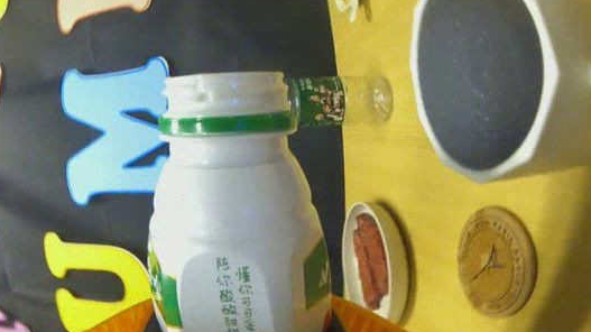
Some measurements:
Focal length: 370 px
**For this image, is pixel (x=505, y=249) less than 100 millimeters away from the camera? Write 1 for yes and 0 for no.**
0

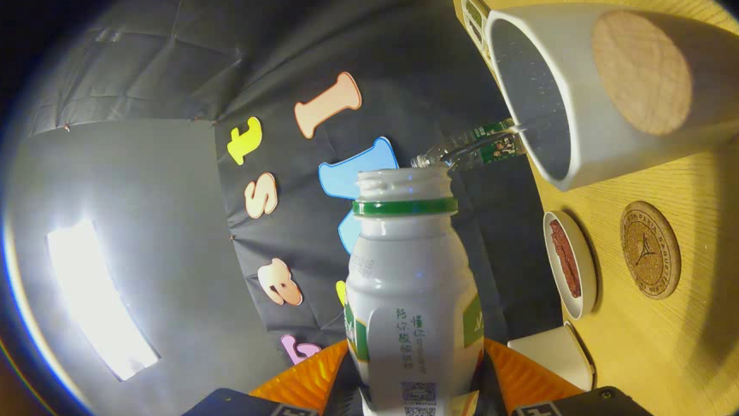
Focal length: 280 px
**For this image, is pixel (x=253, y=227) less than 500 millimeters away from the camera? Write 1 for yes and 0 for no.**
0

